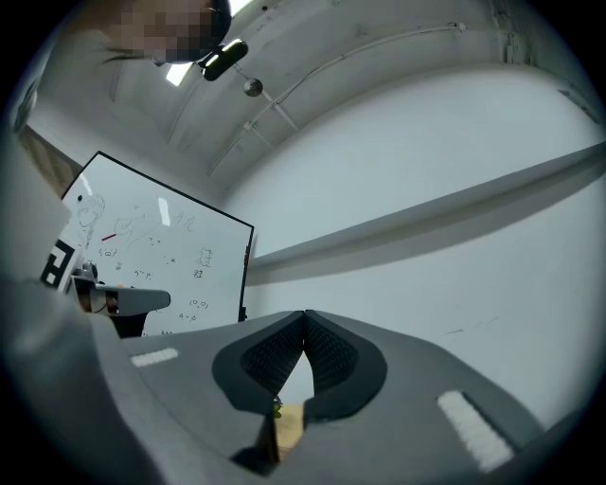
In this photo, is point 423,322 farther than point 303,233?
No

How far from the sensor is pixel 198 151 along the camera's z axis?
1857mm

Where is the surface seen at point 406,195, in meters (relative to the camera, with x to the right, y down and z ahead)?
(0.413, -0.175, 0.495)

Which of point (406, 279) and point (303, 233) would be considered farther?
point (303, 233)

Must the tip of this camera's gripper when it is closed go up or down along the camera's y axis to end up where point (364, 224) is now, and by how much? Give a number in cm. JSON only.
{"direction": "up", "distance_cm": 11.3}

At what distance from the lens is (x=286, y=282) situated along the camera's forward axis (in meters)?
0.909

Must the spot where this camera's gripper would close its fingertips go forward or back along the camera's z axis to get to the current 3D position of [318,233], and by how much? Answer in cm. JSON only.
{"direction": "forward", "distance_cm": 59.3}

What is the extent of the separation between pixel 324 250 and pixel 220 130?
2300 mm

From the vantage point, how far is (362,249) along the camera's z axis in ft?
2.279

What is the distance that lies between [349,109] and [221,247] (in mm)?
1625

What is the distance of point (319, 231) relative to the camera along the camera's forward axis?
699 millimetres

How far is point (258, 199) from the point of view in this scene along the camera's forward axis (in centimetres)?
132.2

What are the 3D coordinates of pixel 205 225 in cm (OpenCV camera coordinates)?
(-58.8, -7.6, 74.6)

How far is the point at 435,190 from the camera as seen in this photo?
426 millimetres

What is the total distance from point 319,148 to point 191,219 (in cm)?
104.6

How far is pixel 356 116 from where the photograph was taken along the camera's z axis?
94.0cm

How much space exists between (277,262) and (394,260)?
75.8 cm

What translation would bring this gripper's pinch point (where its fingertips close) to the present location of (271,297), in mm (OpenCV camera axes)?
(-227, 358, 826)

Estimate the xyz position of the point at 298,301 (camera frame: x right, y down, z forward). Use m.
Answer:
(-0.036, 0.369, 0.793)

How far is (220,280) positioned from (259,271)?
423mm

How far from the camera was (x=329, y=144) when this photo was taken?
973 millimetres

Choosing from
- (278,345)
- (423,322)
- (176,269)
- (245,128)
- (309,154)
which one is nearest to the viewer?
(278,345)

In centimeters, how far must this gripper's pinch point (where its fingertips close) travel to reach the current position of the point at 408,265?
62.7

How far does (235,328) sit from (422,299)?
2.175 feet

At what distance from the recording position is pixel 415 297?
18.41 inches

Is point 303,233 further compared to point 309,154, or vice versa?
point 309,154

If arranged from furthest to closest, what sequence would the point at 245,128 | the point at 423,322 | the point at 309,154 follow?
the point at 245,128, the point at 309,154, the point at 423,322
